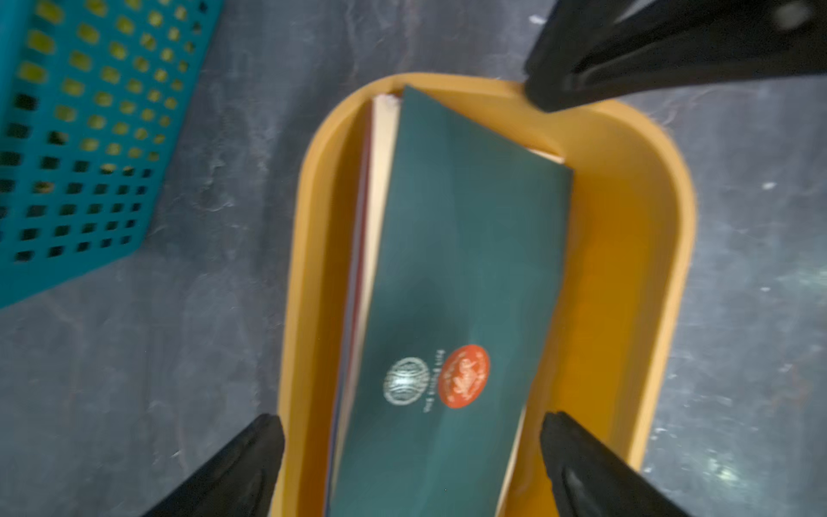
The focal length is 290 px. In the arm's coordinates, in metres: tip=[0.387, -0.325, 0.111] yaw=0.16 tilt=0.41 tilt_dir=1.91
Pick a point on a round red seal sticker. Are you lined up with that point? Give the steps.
Round red seal sticker: at (464, 377)
Spot straight below the gripper: (416, 380)
Gap right in the picture ≈ 0.022 m
Gap up in the picture ≈ -0.004 m
Picture right, in the arm's axes = (cos(yaw), sin(yaw)) = (cos(0.16), sin(0.16)) = (0.987, 0.159)
Picture up, in the arm's axes = (-sin(yaw), cos(yaw)) = (-0.159, 0.987)
Move = gap right · picture right + gap up · picture up = 0.022 · (0.987, 0.159) + (-0.004) · (-0.159, 0.987) = (0.022, 0.000) m
Target = tip + move = (0.387, -0.325) + (0.022, 0.000) = (0.409, -0.325) m
Distance to move = √(0.022² + 0.000²) = 0.022 m
Lined up (within 0.02 m)? 0.022 ≥ 0.02, so no
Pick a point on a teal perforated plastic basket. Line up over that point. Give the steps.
Teal perforated plastic basket: at (76, 134)
Spot straight below the gripper: (416, 380)
Gap right in the picture ≈ -0.155 m
Gap up in the picture ≈ 0.102 m
Picture right, in the arm's axes = (cos(yaw), sin(yaw)) = (cos(0.16), sin(0.16)) = (0.987, 0.159)
Picture up, in the arm's axes = (-sin(yaw), cos(yaw)) = (-0.159, 0.987)
Move = gap right · picture right + gap up · picture up = -0.155 · (0.987, 0.159) + 0.102 · (-0.159, 0.987) = (-0.169, 0.076) m
Target = tip + move = (0.387, -0.325) + (-0.169, 0.076) = (0.218, -0.249) m
Distance to move = √((-0.169)² + 0.076²) = 0.185 m
Already lined up (within 0.02 m)? 0.185 ≥ 0.02, so no
